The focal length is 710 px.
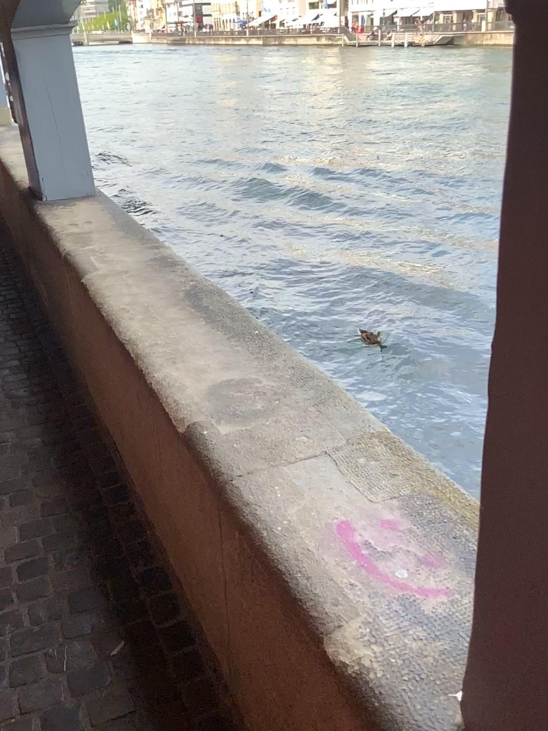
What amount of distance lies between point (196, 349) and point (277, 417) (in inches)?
17.8

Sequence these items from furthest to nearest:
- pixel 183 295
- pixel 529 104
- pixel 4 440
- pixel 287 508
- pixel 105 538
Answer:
pixel 4 440, pixel 183 295, pixel 105 538, pixel 287 508, pixel 529 104

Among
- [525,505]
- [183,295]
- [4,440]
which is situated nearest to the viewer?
[525,505]

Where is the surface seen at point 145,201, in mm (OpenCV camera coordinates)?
(-639, -817, 3536)

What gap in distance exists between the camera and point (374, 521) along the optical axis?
4.26ft

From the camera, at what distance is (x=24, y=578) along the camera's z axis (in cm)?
206

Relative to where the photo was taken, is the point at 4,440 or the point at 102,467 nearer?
the point at 102,467

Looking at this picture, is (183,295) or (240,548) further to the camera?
(183,295)

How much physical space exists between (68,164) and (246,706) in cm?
310

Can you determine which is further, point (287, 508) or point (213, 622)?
point (213, 622)

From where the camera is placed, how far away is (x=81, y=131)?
388 cm

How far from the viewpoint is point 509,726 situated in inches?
31.6

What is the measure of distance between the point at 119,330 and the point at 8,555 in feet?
2.47

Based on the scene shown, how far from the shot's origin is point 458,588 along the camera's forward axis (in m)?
1.13

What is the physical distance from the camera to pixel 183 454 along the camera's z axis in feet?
5.65

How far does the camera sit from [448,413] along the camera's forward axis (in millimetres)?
1618

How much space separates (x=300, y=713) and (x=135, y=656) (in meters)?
0.71

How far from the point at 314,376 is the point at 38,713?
1011mm

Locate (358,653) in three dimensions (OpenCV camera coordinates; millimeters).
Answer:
(121, 412, 1038)

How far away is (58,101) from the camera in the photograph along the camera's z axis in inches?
145

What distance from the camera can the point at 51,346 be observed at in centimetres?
362

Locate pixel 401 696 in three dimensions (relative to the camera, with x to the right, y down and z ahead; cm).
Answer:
(17, 44, 96)

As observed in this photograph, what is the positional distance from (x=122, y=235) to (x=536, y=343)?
2.68 m
